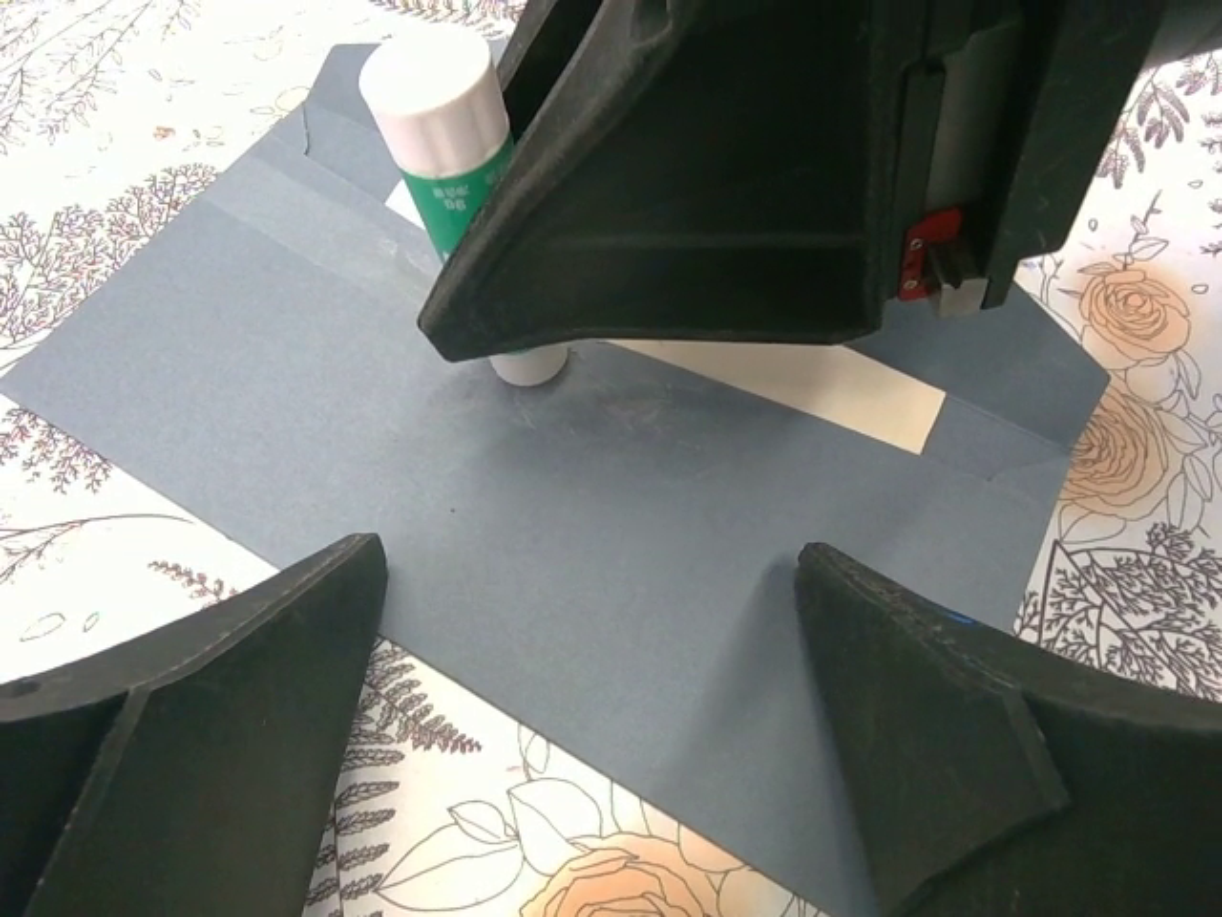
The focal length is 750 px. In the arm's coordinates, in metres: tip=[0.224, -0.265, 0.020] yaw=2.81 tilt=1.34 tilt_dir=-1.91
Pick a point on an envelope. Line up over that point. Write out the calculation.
Envelope: at (596, 533)
Going straight down, the gripper lands at: (588, 563)
Offset right in the picture: about 0.002 m
Offset up in the picture: about 0.006 m
Picture right, in the arm's axes = (cos(yaw), sin(yaw)) = (cos(2.81), sin(2.81)) = (-0.946, 0.326)
Picture up, in the arm's axes = (-sin(yaw), cos(yaw)) = (-0.326, -0.946)
Move = offset right * picture right + offset up * picture up = 0.002 * (-0.946, 0.326) + 0.006 * (-0.326, -0.946) = (-0.004, -0.005) m
New position = tip + move = (0.224, -0.265) + (-0.004, -0.005) = (0.220, -0.270) m
Length of the move = sqrt((-0.004)^2 + (-0.005)^2) = 0.006 m
Already lined up (within 0.02 m)? 0.006 < 0.02, so yes
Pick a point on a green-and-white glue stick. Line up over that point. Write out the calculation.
Green-and-white glue stick: at (430, 86)
Going straight down, the gripper lands at: (588, 563)
Offset right in the picture: about -0.025 m
Offset up in the picture: about 0.044 m
Picture right, in the arm's axes = (cos(yaw), sin(yaw)) = (cos(2.81), sin(2.81)) = (-0.946, 0.326)
Picture up, in the arm's axes = (-sin(yaw), cos(yaw)) = (-0.326, -0.946)
Move = offset right * picture right + offset up * picture up = -0.025 * (-0.946, 0.326) + 0.044 * (-0.326, -0.946) = (0.009, -0.050) m
New position = tip + move = (0.224, -0.265) + (0.009, -0.050) = (0.233, -0.315) m
Length of the move = sqrt(0.009^2 + (-0.050)^2) = 0.051 m
Already lined up (within 0.02 m)? 0.051 >= 0.02, so no
